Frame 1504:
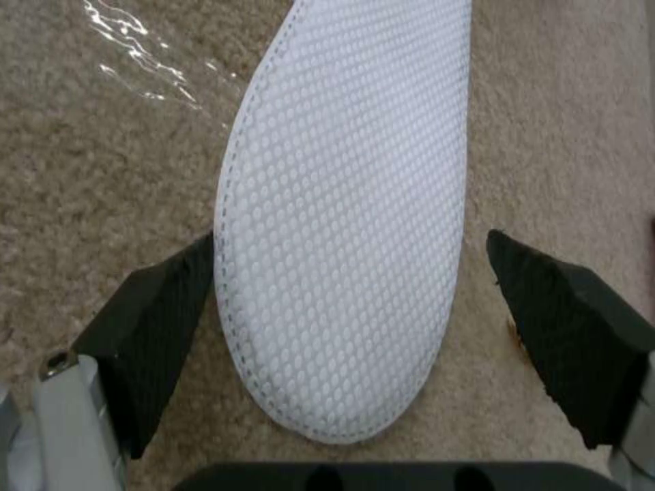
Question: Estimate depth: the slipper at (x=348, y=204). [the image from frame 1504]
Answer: Roughly 14.2 cm.

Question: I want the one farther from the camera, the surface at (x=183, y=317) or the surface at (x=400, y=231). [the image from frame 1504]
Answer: I'd go with the surface at (x=400, y=231).

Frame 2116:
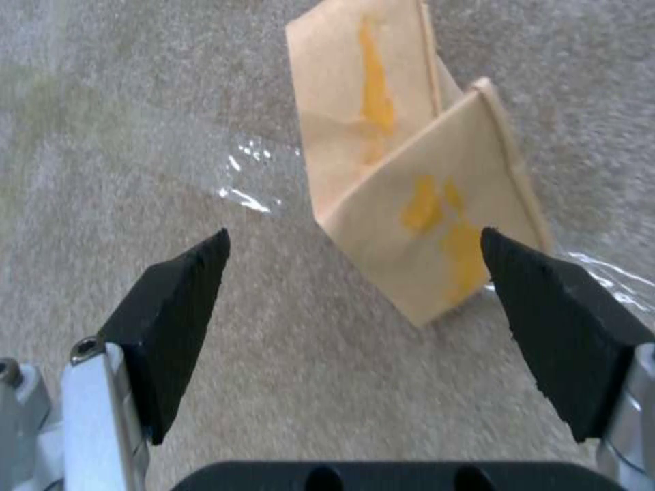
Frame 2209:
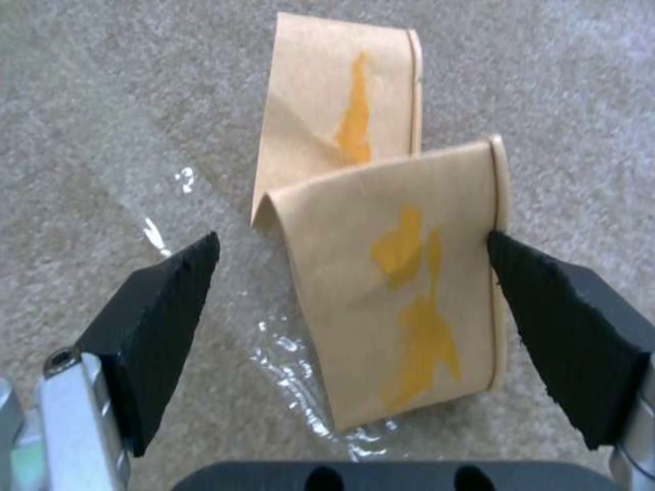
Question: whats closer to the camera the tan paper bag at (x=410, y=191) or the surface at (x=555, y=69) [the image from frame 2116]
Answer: the tan paper bag at (x=410, y=191)

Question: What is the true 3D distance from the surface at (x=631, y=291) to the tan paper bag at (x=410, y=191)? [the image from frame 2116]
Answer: Somewhere around 13.8 cm.

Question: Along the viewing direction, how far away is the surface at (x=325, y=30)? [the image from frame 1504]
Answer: That's 14.8 cm.

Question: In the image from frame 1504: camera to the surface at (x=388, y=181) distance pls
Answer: 15.4 cm, roughly.

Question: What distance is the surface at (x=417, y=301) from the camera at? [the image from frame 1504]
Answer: 15.4 cm or so.

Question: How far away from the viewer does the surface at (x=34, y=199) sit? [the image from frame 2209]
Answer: 19.2 cm or so.

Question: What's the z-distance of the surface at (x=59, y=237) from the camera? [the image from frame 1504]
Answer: Its depth is about 9.4 cm.

